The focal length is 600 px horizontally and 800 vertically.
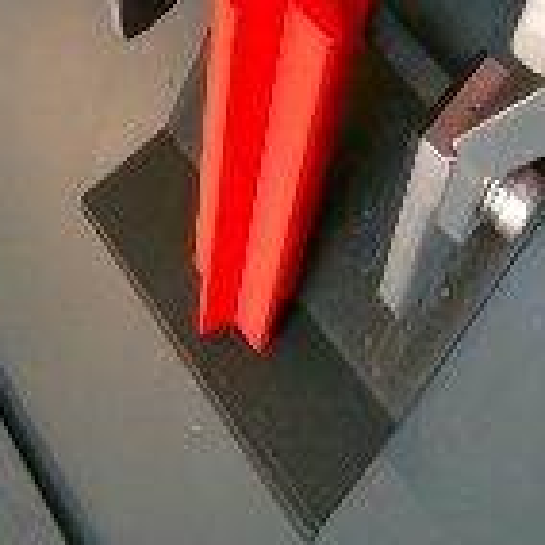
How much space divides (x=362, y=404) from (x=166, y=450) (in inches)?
3.77

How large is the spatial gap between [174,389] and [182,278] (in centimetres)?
5.5

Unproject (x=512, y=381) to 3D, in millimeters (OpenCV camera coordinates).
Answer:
(72, 24, 185)

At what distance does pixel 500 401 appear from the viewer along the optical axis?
187mm

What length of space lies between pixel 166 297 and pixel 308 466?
6.3 centimetres

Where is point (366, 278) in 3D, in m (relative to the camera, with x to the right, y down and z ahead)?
(0.030, 0.001, 0.197)

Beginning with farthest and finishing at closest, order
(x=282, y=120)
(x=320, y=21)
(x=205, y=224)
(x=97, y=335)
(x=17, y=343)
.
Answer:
(x=17, y=343) > (x=97, y=335) > (x=205, y=224) > (x=282, y=120) > (x=320, y=21)

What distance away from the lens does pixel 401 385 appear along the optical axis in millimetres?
195

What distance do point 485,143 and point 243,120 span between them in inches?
2.43

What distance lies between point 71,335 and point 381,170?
16.1cm

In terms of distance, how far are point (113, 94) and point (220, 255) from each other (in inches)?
4.27

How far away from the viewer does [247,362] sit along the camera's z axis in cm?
19.8

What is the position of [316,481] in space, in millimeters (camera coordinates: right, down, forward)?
(13, 48, 187)

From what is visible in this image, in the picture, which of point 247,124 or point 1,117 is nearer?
point 247,124

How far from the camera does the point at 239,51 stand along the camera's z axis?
0.417 feet

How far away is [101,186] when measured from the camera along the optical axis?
21.7 cm

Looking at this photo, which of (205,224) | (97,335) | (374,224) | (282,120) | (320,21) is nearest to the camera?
(320,21)

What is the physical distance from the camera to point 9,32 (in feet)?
0.917

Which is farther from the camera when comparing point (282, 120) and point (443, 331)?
point (443, 331)

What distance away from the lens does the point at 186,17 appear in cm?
22.9

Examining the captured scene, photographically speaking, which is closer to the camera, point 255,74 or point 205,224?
point 255,74

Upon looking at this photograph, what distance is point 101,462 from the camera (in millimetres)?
273

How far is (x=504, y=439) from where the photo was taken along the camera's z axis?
187mm
